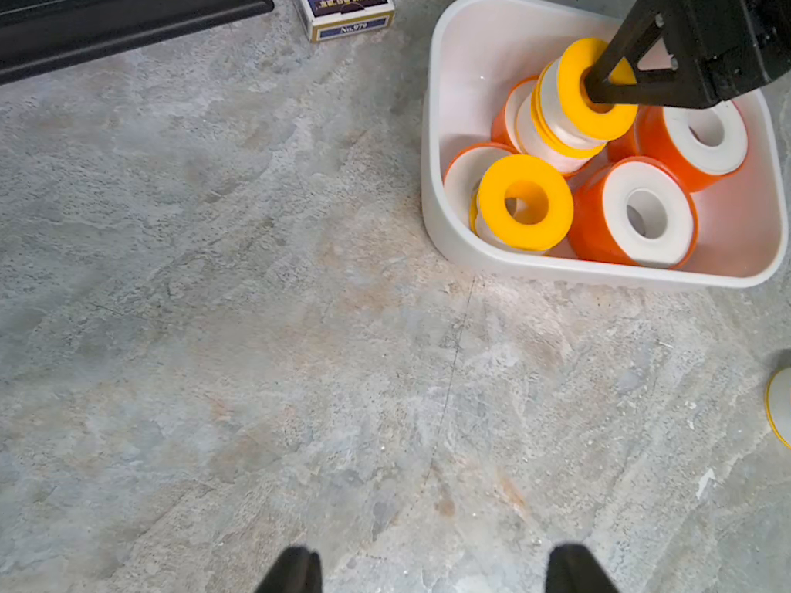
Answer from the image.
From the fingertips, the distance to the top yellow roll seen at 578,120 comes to 28cm.
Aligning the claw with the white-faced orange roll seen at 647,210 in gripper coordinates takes 14cm right and 3cm down.
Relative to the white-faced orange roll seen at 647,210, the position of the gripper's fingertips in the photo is lower.
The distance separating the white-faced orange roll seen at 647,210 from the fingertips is 30cm.
